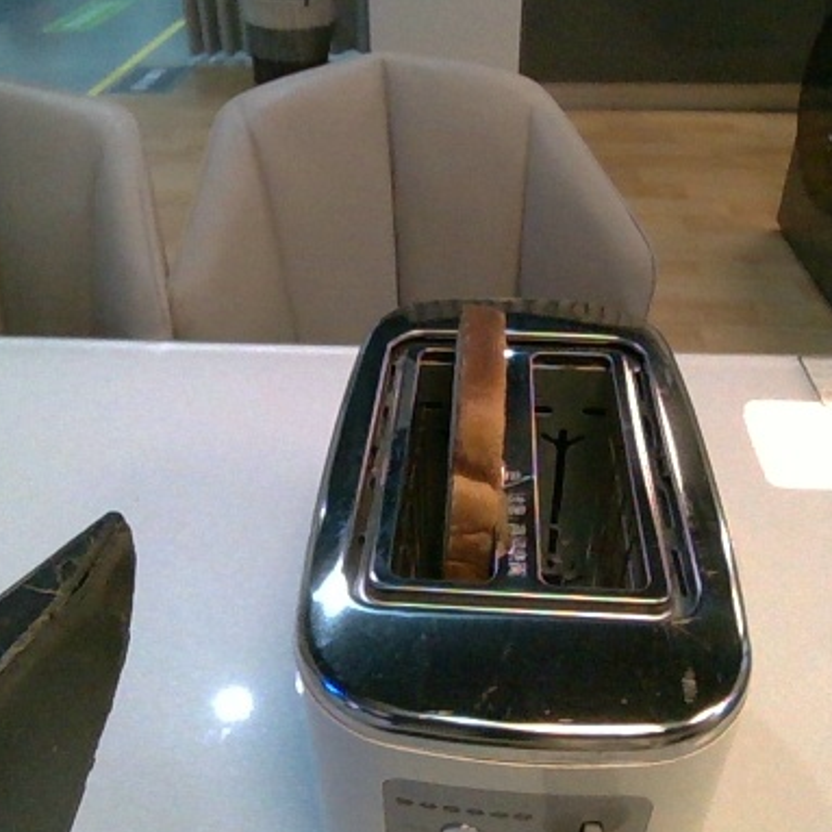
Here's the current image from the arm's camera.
Image up/down needed from the gripper axis for the toaster at (535,713) - down
fingertip advance needed to reach the toaster at (535,713) - 9 cm
distance from fingertips to the bread at (476,520) - 22 cm
the toaster at (535,713) lateral offset from jaws - right: 3 cm
